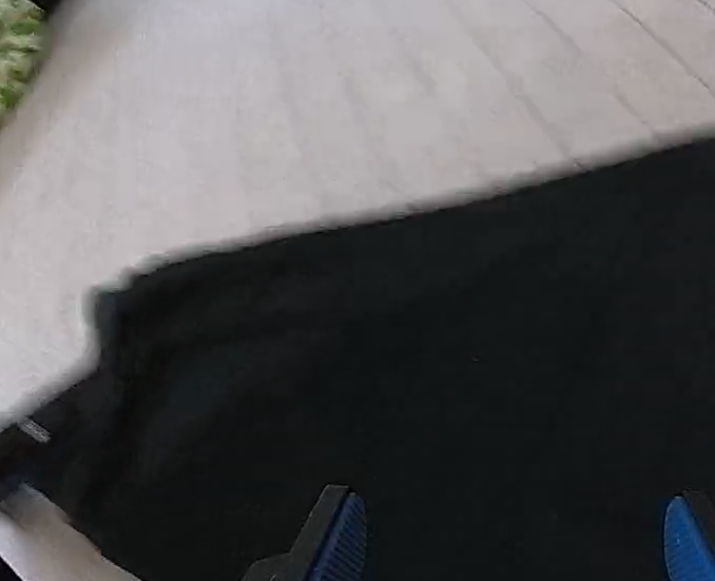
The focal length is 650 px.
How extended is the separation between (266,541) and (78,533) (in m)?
0.116

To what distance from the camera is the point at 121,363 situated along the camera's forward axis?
290mm

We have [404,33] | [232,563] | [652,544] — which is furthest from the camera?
[404,33]

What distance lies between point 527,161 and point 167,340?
0.584ft

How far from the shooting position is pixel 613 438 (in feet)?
0.578

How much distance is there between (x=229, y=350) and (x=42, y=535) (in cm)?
14.6

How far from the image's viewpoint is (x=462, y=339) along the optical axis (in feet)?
0.715

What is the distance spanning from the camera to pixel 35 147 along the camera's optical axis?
1.685ft

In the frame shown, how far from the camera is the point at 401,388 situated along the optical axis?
221 mm

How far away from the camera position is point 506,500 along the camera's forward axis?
184mm

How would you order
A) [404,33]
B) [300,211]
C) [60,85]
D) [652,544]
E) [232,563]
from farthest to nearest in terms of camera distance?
[60,85]
[404,33]
[300,211]
[232,563]
[652,544]

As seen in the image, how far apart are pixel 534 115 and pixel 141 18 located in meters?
0.428

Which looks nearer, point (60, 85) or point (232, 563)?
point (232, 563)

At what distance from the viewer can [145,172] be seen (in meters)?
0.400

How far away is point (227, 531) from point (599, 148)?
21.5 cm

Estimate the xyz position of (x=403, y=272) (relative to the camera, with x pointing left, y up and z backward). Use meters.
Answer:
(-0.017, 0.007, -0.244)

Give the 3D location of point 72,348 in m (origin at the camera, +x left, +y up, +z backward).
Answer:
(0.165, -0.030, -0.346)

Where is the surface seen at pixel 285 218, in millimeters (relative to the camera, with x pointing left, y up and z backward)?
(36, 35, -318)

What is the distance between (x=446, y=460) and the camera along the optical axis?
0.200 m

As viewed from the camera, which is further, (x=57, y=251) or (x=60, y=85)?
(x=60, y=85)

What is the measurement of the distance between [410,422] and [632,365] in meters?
0.075

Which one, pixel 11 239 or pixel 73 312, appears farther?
pixel 11 239

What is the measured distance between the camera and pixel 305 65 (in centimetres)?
38.2
